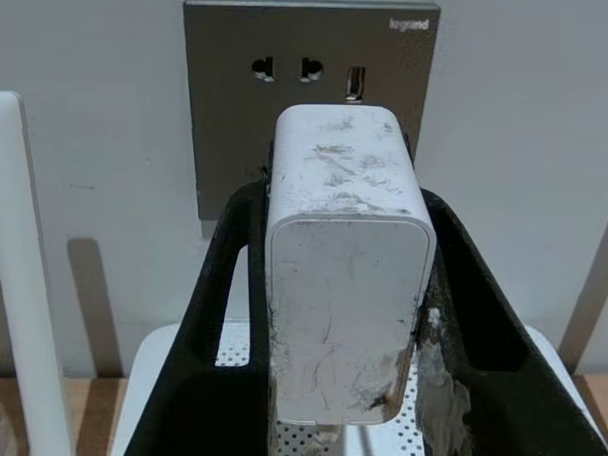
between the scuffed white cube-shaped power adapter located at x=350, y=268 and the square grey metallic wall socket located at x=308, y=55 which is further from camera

The square grey metallic wall socket.

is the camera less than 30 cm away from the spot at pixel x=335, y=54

Yes.

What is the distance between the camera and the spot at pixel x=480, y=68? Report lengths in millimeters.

205 mm.

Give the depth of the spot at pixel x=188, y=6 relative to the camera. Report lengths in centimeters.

17.8 cm.

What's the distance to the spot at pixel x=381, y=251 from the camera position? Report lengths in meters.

0.096 m.

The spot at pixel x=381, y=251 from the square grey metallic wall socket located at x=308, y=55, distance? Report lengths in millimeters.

112 mm.

